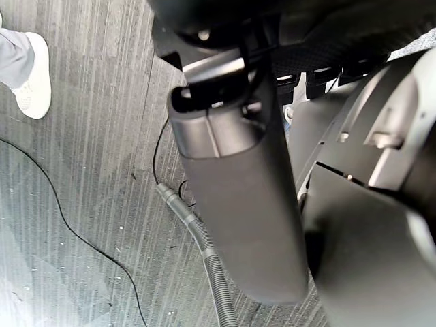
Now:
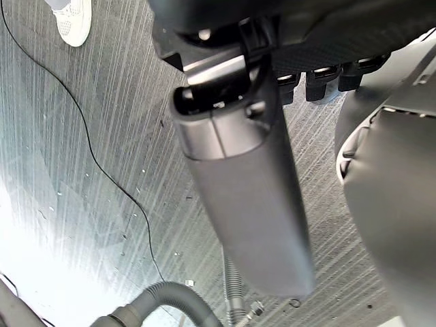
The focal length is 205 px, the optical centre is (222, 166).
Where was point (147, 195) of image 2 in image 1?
[129, 253]
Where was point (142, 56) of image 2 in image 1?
[105, 117]
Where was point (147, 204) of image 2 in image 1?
[130, 263]
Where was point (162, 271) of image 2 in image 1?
out of view
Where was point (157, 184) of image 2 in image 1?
[138, 239]
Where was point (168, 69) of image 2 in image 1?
[132, 126]
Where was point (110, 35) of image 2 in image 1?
[71, 103]
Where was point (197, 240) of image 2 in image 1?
[190, 292]
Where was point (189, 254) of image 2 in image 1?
[184, 310]
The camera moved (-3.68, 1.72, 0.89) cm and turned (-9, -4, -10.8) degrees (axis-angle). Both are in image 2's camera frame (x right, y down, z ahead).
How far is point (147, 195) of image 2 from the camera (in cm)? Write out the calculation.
In image 1: (129, 253)
Lens distortion: small
With the camera's turn undone = (129, 253) rotated by (9, 4, 10.8) degrees = (139, 199)
Parallax in x = 139 - 147 = -8 px, too small to triangulate
Depth ≈ 80.5 cm
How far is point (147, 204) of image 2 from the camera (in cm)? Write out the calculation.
In image 1: (130, 263)
Lens distortion: small
With the camera's turn undone = (130, 263) rotated by (9, 4, 10.8) degrees = (139, 208)
Parallax in x = 139 - 147 = -8 px, too small to triangulate
Depth ≈ 81.8 cm
